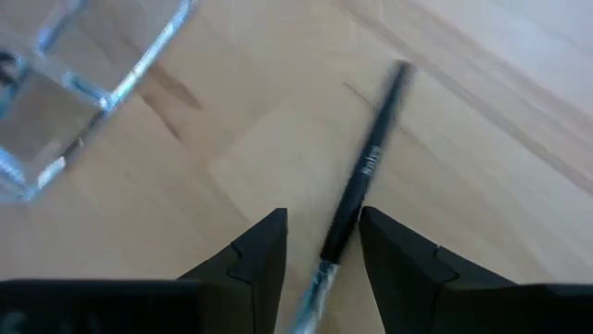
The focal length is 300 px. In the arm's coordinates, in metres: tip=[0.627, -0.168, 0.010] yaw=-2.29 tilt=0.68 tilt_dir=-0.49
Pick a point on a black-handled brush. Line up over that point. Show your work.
Black-handled brush: at (361, 181)
Spot straight below the gripper: (327, 223)
Offset right in the image ≈ 0.014 m
Offset up in the image ≈ 0.016 m
Image right, in the arm's axes = (cos(yaw), sin(yaw)) = (cos(-2.29), sin(-2.29)) = (-0.659, -0.752)
Image up, in the arm's axes = (-sin(yaw), cos(yaw)) = (0.752, -0.659)
Move = offset right × image right + offset up × image up = 0.014 × (-0.659, -0.752) + 0.016 × (0.752, -0.659) = (0.003, -0.021) m
Target = tip + move = (0.627, -0.168) + (0.003, -0.021) = (0.630, -0.189) m
Length of the move = √(0.003² + (-0.021)²) = 0.021 m
Lined up to begin with (within 0.02 m)? 0.021 ≥ 0.02, so no
